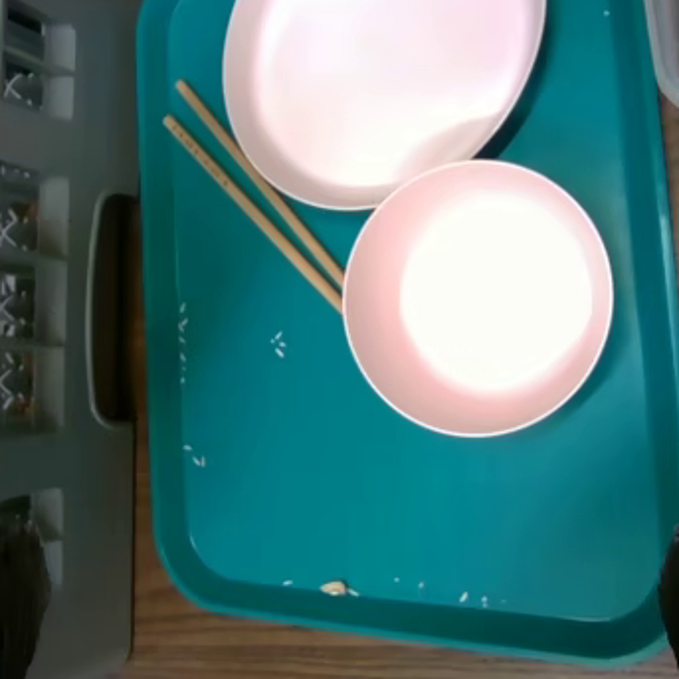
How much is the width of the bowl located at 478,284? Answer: approx. 12.2 centimetres
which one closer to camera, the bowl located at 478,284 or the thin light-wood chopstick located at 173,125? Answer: the bowl
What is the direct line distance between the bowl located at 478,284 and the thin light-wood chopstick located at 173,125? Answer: approx. 23.1 centimetres
